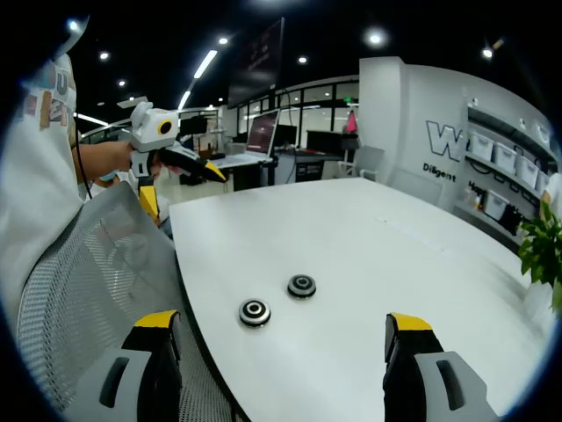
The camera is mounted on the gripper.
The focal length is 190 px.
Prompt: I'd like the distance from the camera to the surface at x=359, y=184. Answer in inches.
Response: 43.0 inches

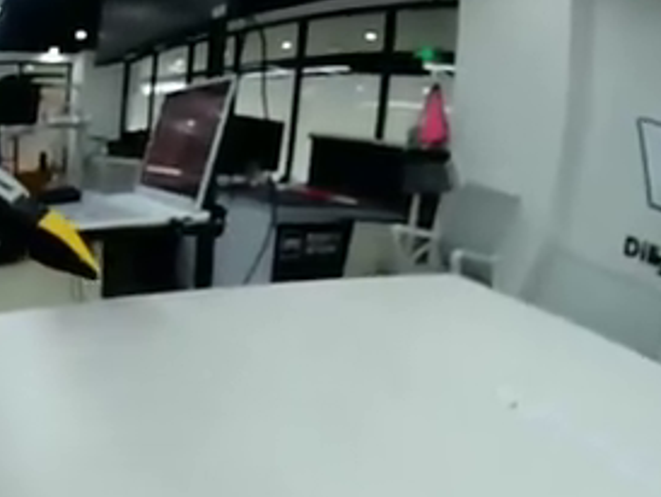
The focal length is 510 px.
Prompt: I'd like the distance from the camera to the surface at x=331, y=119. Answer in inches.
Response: 154.2 inches

